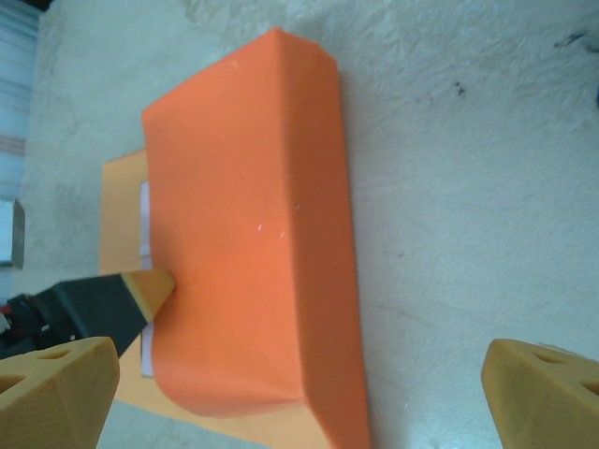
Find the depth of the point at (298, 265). 0.197 m or so.
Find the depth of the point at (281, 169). 0.205 m or so.
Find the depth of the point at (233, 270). 0.219 m or so.
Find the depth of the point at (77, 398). 0.081 m or so.
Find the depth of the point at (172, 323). 0.249 m or so.
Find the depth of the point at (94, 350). 0.087 m or so.
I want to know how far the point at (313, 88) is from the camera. Estimated at 0.231 m.
